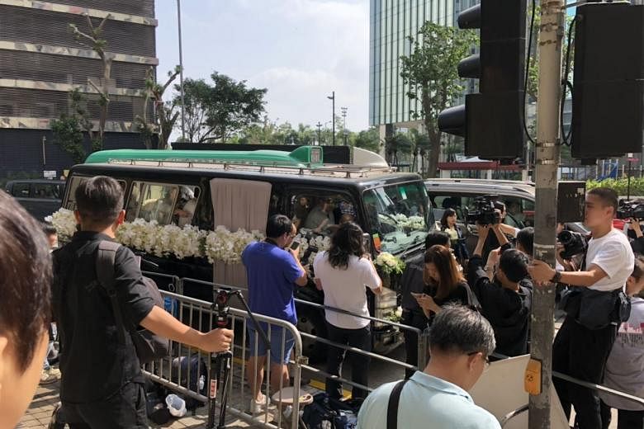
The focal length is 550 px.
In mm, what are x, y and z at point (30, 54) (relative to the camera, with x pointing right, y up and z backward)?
(-21605, 11826, -40469)

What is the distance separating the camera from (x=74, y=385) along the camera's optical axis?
2.61 m

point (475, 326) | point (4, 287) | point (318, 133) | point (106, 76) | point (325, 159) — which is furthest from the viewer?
point (318, 133)

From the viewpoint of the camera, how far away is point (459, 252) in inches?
303

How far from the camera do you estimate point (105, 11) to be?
43.3 meters

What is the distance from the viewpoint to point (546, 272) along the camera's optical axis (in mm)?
3158

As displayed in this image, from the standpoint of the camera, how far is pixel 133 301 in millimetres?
2531

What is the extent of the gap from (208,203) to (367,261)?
2991 millimetres

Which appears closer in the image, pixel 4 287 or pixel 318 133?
pixel 4 287

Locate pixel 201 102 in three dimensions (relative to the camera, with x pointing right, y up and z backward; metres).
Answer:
(-9.72, 9.05, -44.22)

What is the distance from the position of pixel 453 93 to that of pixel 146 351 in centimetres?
2578

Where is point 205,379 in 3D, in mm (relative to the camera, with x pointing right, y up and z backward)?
(-1053, -1484, -4926)

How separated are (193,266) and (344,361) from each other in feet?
7.57

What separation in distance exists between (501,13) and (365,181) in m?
3.09

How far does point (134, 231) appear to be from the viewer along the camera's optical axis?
24.6 feet

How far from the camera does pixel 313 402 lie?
13.5 feet

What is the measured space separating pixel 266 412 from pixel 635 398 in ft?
8.38

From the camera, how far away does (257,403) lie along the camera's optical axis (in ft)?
14.8

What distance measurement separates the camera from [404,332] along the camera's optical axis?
504 centimetres

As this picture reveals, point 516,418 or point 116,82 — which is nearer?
point 516,418

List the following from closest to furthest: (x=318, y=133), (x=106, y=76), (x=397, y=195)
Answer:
(x=397, y=195) < (x=106, y=76) < (x=318, y=133)

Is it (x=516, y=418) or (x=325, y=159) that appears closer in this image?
(x=516, y=418)

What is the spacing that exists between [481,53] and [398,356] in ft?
14.2
